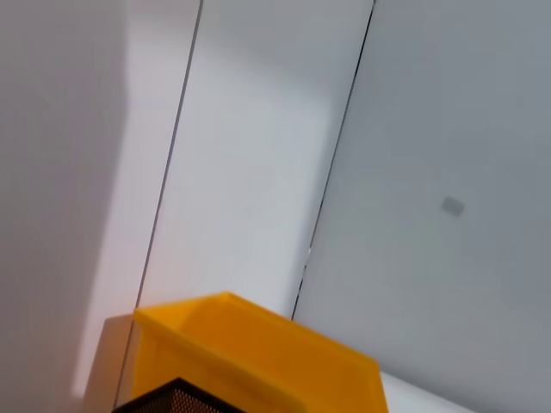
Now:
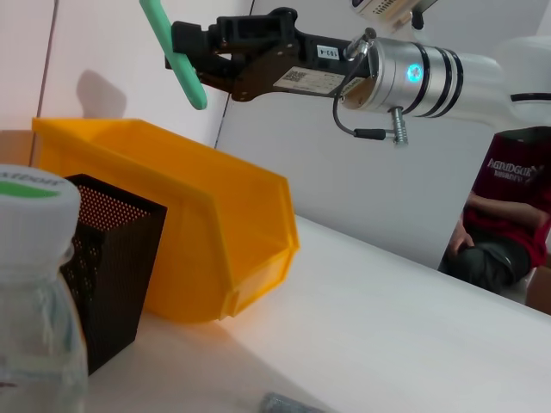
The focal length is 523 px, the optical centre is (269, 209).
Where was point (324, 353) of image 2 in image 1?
out of view
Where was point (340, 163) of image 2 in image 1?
[430, 320]
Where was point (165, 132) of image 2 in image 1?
[254, 306]
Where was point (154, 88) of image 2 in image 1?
[243, 254]
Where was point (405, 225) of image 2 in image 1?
[508, 391]
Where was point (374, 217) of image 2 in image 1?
[471, 380]
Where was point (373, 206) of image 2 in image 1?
[469, 367]
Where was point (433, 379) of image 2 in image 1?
out of view
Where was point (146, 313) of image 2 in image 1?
out of view
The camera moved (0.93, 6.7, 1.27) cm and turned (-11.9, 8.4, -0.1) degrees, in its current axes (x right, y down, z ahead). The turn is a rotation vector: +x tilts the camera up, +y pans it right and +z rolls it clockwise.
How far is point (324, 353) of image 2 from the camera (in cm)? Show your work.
Same point in image 1: out of view, so can't triangulate
Depth by eye ≈ 45.1 cm
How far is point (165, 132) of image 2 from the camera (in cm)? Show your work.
Same point in image 1: (254, 306)
Lens distortion: small
With the camera's turn undone = (254, 306) rotated by (11.9, -8.4, 0.1) degrees = (177, 197)
Parallax in y = 197 - 132 = 65 px
Pixels from centre = 197 - 209 = -12 px
Depth = (focal length * move down - pixels from centre * move ahead) / parallax = (523 * 6.7 - (-12) * 1.27) / 65 = (3504.1 - (-15.24)) / 65 = 3519.34 / 65 = 54.1 cm
